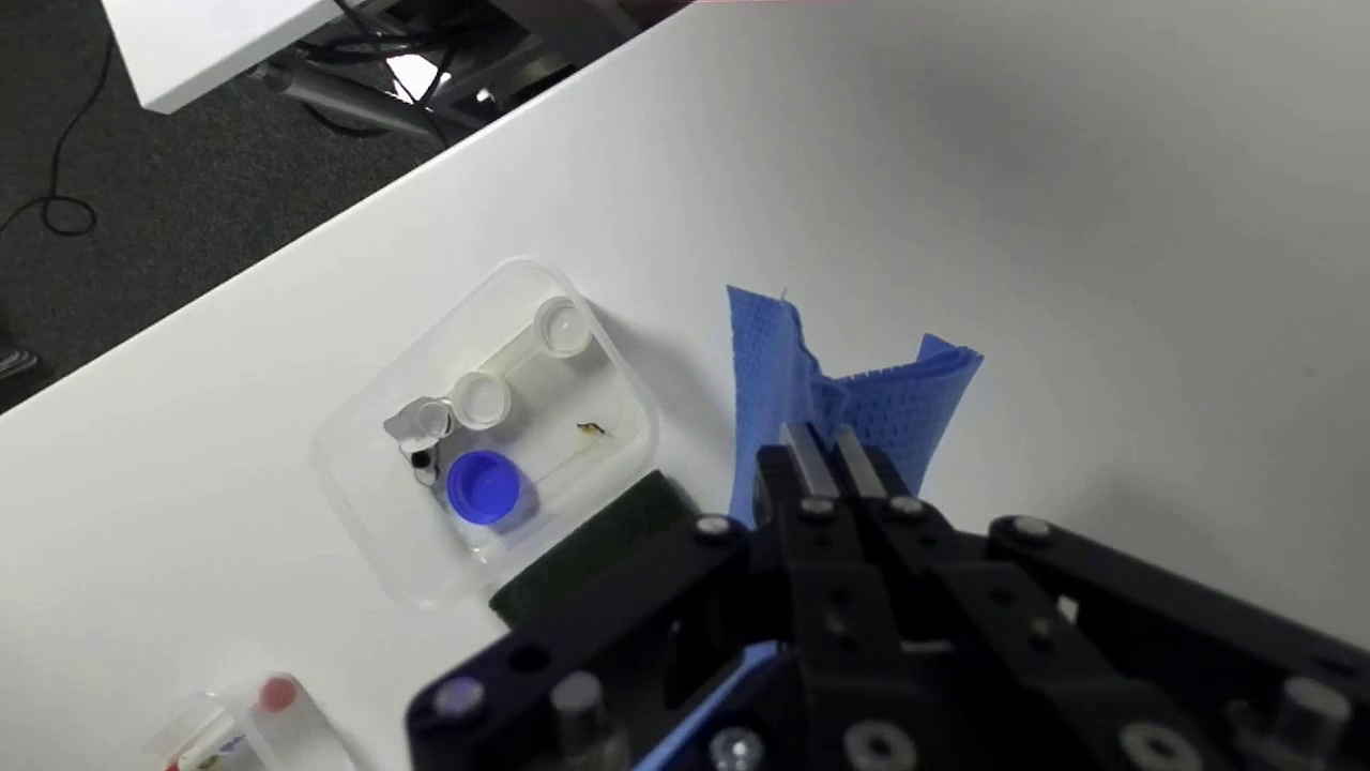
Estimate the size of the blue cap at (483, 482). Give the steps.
Real size ≈ 4.0 cm
Edges: (483, 450), (483, 524)
Size in the image = 524 - 450 = 74 px
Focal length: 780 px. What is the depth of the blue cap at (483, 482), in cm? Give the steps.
Distance = focal length · real size / size in the image = 780 · 4.0 / 74 = 42.2 cm
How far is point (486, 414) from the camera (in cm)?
41.4
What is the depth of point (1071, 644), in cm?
8.9
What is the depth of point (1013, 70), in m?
0.34
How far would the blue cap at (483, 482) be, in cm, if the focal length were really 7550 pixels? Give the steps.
Distance = focal length · real size / size in the image = 7550 · 4.0 / 74 = 408.1 cm
